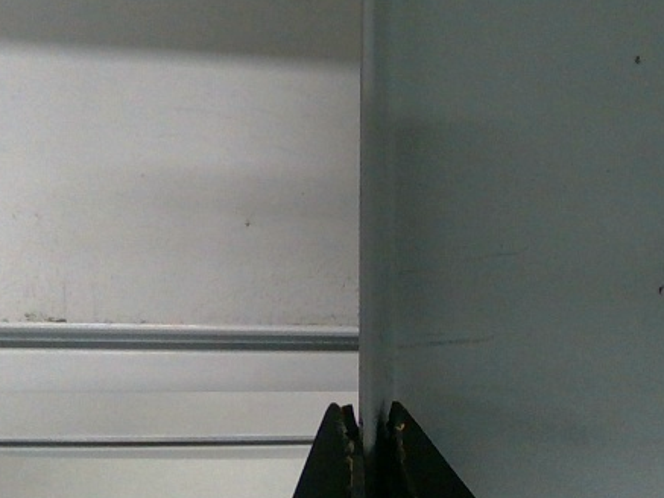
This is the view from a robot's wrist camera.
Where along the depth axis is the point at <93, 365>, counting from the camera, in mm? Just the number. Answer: 224
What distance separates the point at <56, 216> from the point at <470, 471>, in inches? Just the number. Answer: 7.6
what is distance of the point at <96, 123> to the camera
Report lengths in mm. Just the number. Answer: 260
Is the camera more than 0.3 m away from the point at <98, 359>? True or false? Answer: false
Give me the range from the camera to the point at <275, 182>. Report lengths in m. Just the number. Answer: 0.259
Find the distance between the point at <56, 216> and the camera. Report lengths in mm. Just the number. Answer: 237
